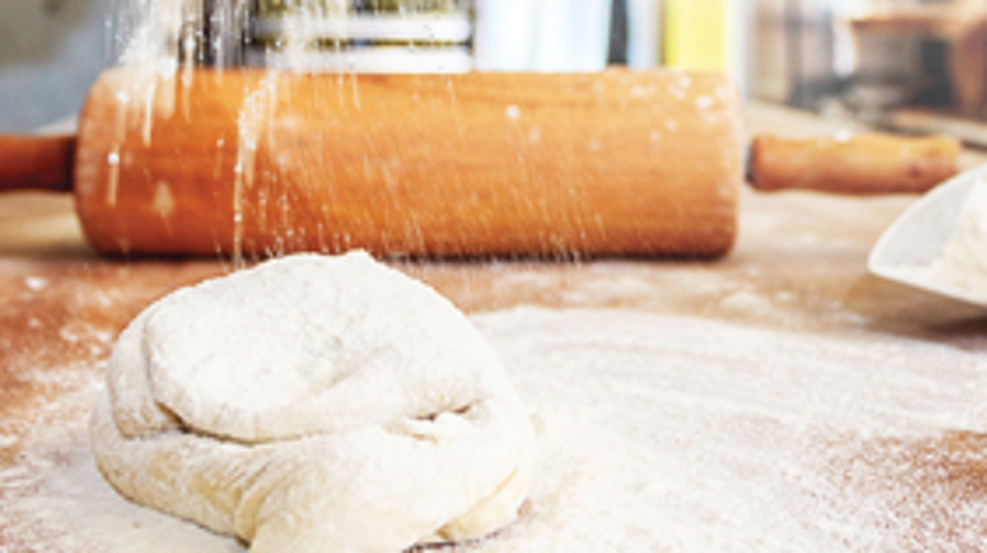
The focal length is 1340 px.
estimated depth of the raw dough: 369 millimeters
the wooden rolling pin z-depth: 586 millimeters
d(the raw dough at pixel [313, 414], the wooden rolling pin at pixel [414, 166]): 225 millimeters
